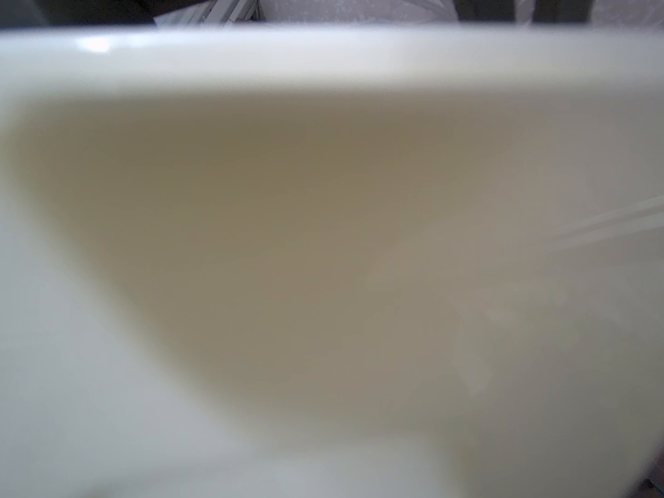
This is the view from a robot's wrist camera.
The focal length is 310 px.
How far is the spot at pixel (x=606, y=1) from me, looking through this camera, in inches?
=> 15 inches
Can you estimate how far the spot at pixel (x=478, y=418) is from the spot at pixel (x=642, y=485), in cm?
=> 41 centimeters
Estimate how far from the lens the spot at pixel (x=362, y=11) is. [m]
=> 0.48 meters
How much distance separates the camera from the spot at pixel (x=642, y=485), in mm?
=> 304 millimeters
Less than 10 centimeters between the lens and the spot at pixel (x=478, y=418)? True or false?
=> true
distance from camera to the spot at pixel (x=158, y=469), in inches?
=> 2 inches
